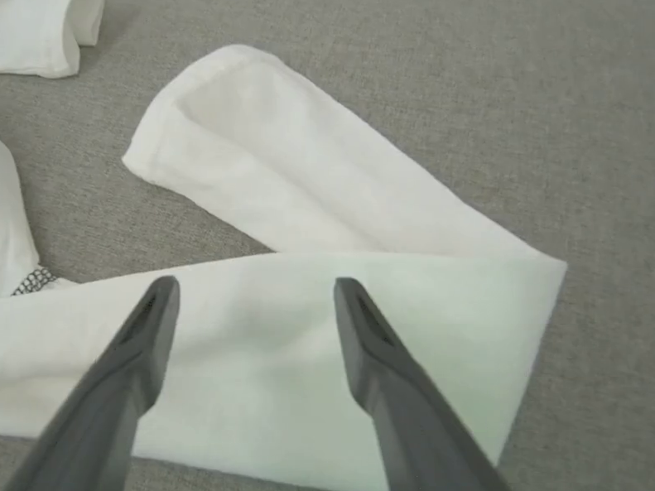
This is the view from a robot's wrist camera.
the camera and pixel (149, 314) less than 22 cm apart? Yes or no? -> yes
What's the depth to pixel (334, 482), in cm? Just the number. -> 12.9
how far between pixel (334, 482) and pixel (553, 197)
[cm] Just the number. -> 14.6
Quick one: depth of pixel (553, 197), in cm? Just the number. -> 19.0
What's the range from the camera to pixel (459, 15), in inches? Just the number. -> 9.7
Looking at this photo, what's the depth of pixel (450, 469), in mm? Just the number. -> 66
